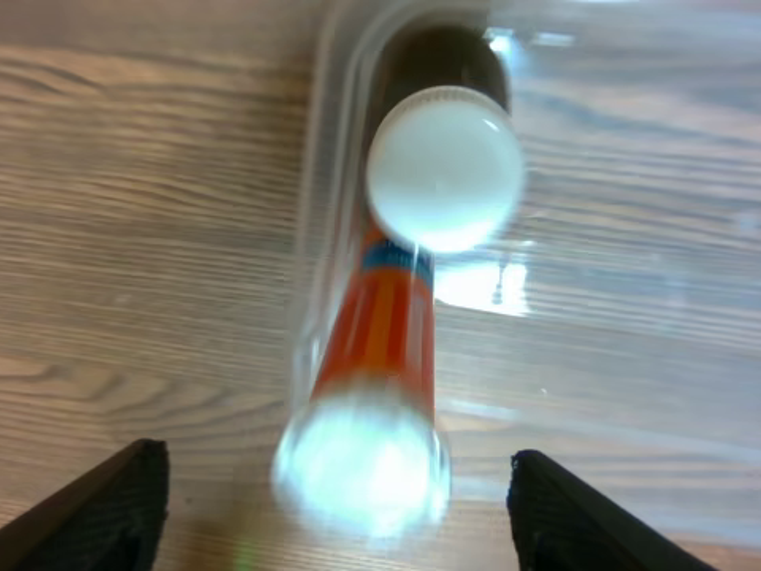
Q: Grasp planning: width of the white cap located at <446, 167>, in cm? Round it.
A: 3
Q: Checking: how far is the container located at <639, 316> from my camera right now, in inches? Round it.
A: 9
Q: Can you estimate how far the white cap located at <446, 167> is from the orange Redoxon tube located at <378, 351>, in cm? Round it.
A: 4
